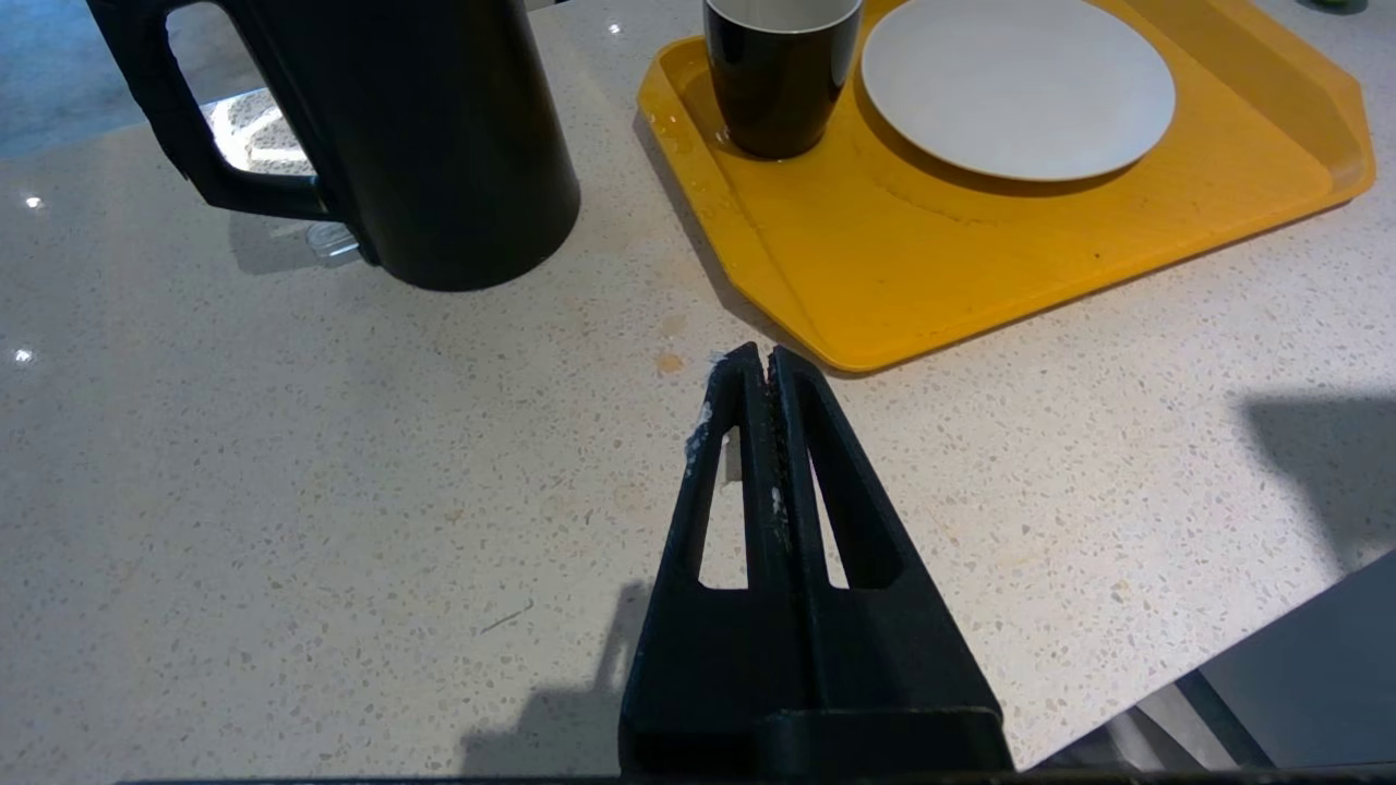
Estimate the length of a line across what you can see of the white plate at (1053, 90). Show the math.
Real size: about 19.8 cm
Edge pixels: (867, 90), (1174, 90)
Size in pixels = 1174 - 867 = 307 px
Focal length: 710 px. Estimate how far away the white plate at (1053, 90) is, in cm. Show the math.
Distance = focal length * real size / size in pixels = 710 * 19.8 / 307 = 45.8 cm
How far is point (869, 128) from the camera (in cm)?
47.3
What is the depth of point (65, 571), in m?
0.34
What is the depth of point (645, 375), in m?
0.38
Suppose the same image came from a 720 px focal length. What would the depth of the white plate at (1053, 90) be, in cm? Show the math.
Distance = focal length * real size / size in pixels = 720 * 19.8 / 307 = 46.4 cm
